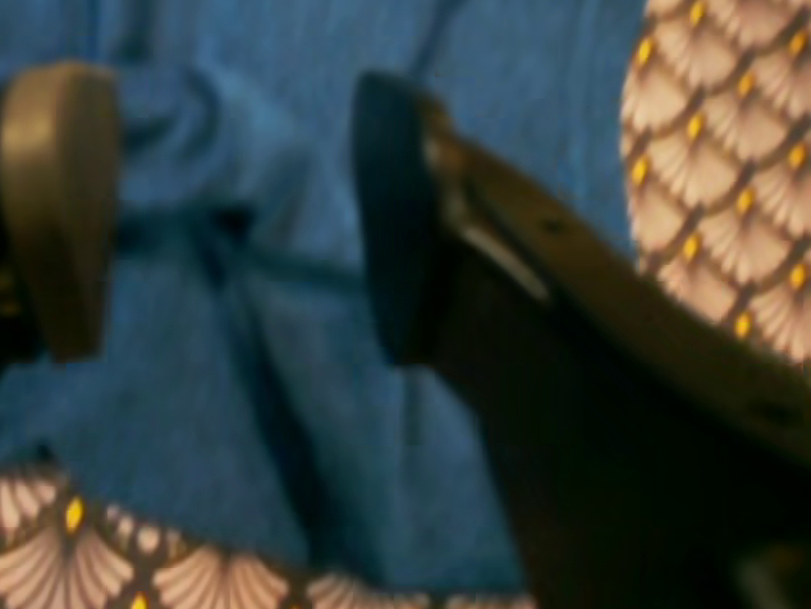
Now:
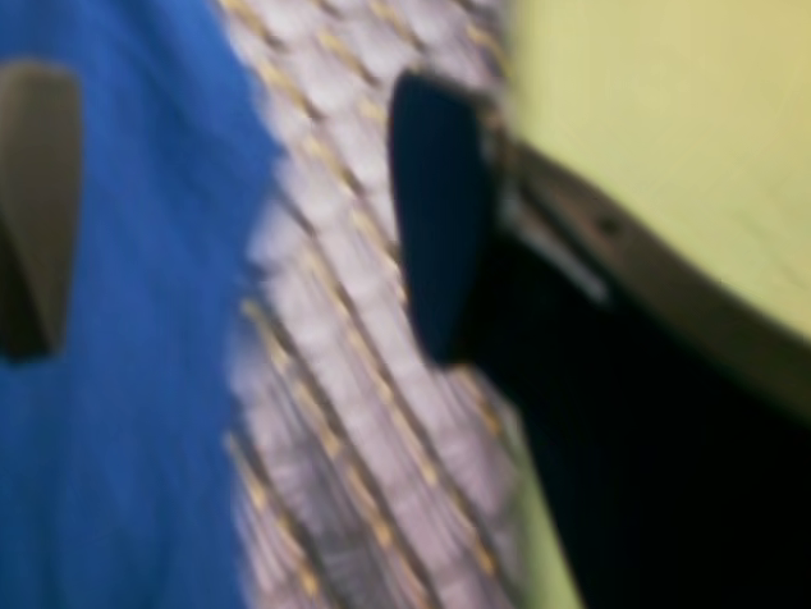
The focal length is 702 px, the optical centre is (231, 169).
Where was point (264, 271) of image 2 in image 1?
hidden
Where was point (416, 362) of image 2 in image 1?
hidden
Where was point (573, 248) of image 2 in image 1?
on the gripper
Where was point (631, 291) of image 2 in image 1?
on the gripper
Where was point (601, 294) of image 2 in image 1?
on the gripper
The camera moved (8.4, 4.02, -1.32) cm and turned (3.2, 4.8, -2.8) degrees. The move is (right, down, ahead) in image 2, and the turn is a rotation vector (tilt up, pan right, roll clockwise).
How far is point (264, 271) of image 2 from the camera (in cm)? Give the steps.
Match in image 1: hidden, so can't triangulate
Depth ≈ 21.6 cm
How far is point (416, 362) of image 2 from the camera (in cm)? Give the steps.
Match in image 1: hidden, so can't triangulate
Depth ≈ 22.5 cm
